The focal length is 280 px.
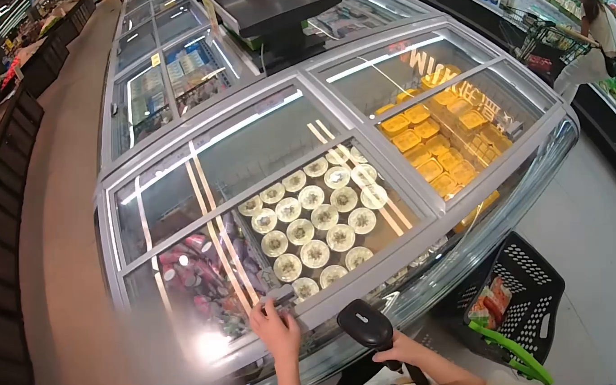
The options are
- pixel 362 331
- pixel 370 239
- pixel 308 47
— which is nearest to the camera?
pixel 362 331

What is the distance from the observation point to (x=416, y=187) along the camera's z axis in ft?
2.04

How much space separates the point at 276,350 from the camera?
1.465 ft

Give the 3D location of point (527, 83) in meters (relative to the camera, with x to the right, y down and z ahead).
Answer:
(0.903, -0.458, 0.818)

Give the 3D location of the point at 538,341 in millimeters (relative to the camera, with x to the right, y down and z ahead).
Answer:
(828, 549, 630)

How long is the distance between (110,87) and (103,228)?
0.91 m

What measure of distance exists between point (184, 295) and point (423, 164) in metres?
1.09

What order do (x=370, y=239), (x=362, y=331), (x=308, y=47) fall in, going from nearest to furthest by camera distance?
(x=362, y=331)
(x=308, y=47)
(x=370, y=239)

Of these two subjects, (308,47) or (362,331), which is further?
(308,47)

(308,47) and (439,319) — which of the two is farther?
(439,319)

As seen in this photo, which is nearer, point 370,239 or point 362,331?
point 362,331

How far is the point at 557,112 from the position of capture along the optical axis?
2.208ft

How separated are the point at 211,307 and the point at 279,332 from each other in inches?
21.88

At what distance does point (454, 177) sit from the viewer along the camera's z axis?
3.482 feet

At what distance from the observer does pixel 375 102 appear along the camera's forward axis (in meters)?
1.10

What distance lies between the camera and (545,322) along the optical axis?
0.67 meters

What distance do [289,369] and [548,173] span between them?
1017 millimetres

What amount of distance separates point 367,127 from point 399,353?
55.4 cm

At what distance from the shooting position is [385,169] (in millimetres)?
671

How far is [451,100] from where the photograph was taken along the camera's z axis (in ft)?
3.56

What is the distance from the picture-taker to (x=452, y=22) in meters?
1.00

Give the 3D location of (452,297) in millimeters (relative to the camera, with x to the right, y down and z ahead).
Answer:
(635, 472, 1051)

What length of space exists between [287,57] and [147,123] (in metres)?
0.97
